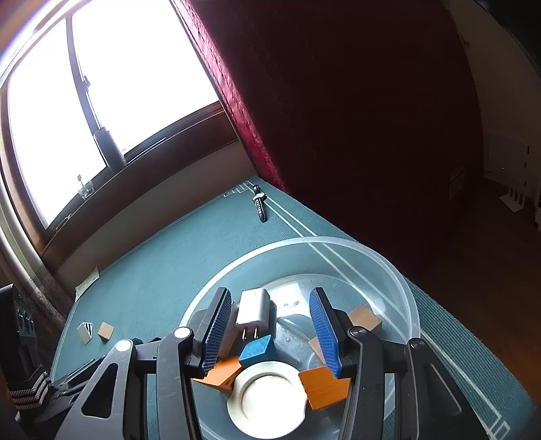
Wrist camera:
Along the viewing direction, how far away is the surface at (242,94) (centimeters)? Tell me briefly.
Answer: Relative to the camera, the surface at (242,94) sits at a depth of 34.6 centimetres.
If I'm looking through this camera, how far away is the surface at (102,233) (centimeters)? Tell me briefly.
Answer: From the lens, the surface at (102,233) is about 57.9 centimetres away.
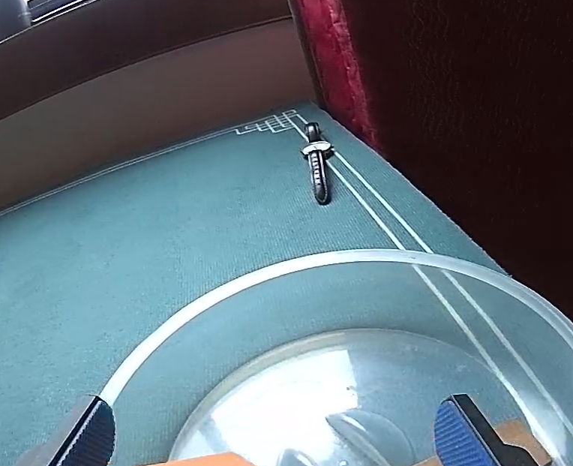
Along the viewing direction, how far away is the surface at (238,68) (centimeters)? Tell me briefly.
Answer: Relative to the camera, the surface at (238,68) sits at a depth of 65.7 centimetres.
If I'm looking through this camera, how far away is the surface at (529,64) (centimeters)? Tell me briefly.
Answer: From the lens, the surface at (529,64) is about 43.0 centimetres away.
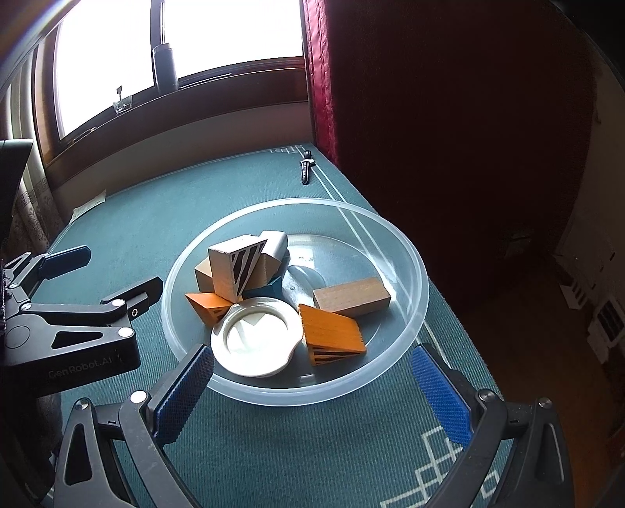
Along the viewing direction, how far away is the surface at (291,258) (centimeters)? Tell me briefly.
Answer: Relative to the camera, the surface at (291,258) sits at a depth of 25.0 centimetres.
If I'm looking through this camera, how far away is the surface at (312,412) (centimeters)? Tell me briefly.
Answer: From the lens, the surface at (312,412) is about 14.2 centimetres away.
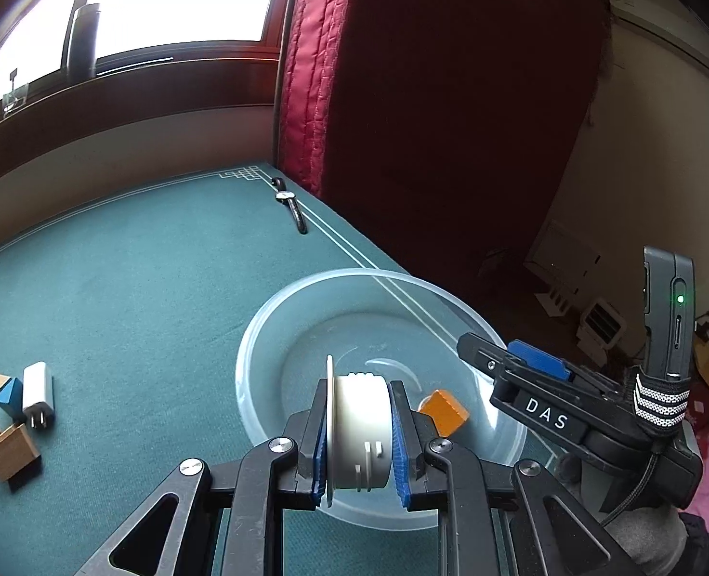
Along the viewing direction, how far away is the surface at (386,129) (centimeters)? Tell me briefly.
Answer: Relative to the camera, the surface at (386,129) sits at a depth of 47.8 centimetres.
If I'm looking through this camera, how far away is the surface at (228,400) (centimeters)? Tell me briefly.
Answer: From the lens, the surface at (228,400) is about 20.9 centimetres away.
